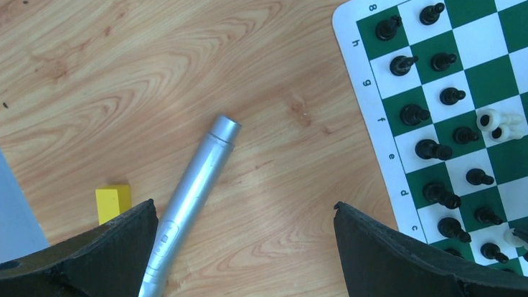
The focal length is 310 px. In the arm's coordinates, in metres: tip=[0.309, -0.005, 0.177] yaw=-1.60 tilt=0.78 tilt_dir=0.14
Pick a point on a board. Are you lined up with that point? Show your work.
Board: pixel (496, 43)
Where the gripper would land if lowered vertically: (272, 169)
Error right in the image ≈ 0.192 m
Error up in the image ≈ 0.118 m
Image right, in the arm's axes = (cos(yaw), sin(yaw)) = (cos(-1.60), sin(-1.60)) = (-0.029, -1.000)
Image up, in the arm's axes = (-sin(yaw), cos(yaw)) = (1.000, -0.029)
Move = error right × image right + error up × image up = 0.192 × (-0.029, -1.000) + 0.118 × (1.000, -0.029) = (0.112, -0.195) m
Goal = tip + move = (0.309, -0.005) + (0.112, -0.195) = (0.421, -0.200) m
Length of the move = √(0.112² + (-0.195)²) = 0.225 m
Lined up (within 0.02 m)? 0.225 ≥ 0.02, so no
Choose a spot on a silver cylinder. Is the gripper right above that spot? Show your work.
Silver cylinder: pixel (188, 199)
Where the gripper would land if lowered vertically: (272, 169)
Error right in the image ≈ -0.077 m
Error up in the image ≈ -0.027 m
Image right, in the arm's axes = (cos(yaw), sin(yaw)) = (cos(-1.60), sin(-1.60)) = (-0.029, -1.000)
Image up, in the arm's axes = (-sin(yaw), cos(yaw)) = (1.000, -0.029)
Move = error right × image right + error up × image up = -0.077 × (-0.029, -1.000) + (-0.027) × (1.000, -0.029) = (-0.025, 0.078) m
Goal = tip + move = (0.309, -0.005) + (-0.025, 0.078) = (0.284, 0.073) m
Length of the move = √((-0.025)² + 0.078²) = 0.082 m
Lined up (within 0.02 m)? 0.082 ≥ 0.02, so no
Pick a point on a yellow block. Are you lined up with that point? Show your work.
Yellow block: pixel (114, 202)
Where the gripper would land if lowered vertically: (272, 169)
Error right in the image ≈ -0.157 m
Error up in the image ≈ -0.036 m
Image right, in the arm's axes = (cos(yaw), sin(yaw)) = (cos(-1.60), sin(-1.60)) = (-0.029, -1.000)
Image up, in the arm's axes = (-sin(yaw), cos(yaw)) = (1.000, -0.029)
Move = error right × image right + error up × image up = -0.157 × (-0.029, -1.000) + (-0.036) × (1.000, -0.029) = (-0.031, 0.158) m
Goal = tip + move = (0.309, -0.005) + (-0.031, 0.158) = (0.278, 0.153) m
Length of the move = √((-0.031)² + 0.158²) = 0.161 m
Lined up (within 0.02 m)? 0.161 ≥ 0.02, so no
